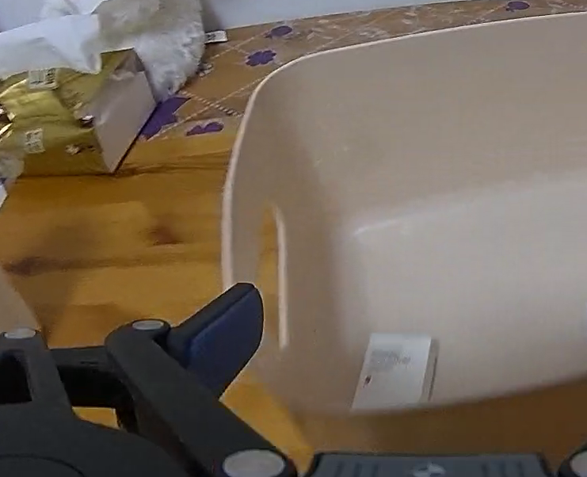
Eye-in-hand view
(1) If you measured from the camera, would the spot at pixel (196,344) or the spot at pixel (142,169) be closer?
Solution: the spot at pixel (196,344)
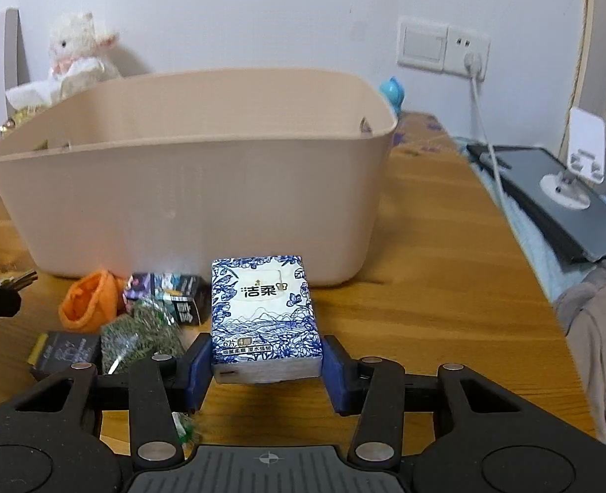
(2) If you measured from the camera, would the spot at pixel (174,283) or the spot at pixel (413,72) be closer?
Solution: the spot at pixel (174,283)
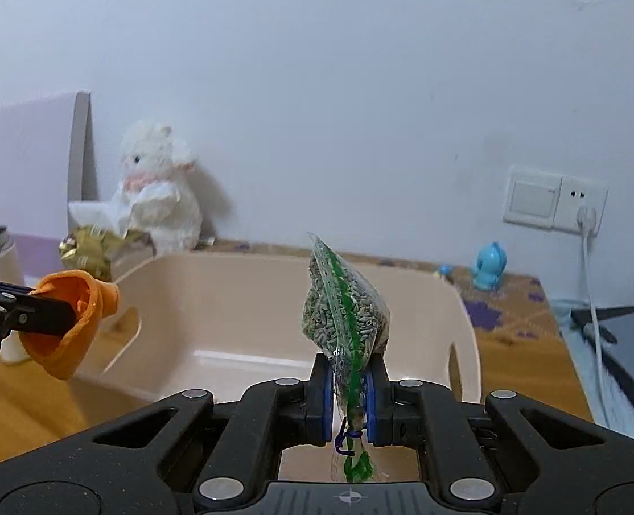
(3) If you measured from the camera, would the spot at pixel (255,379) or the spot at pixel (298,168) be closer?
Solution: the spot at pixel (255,379)
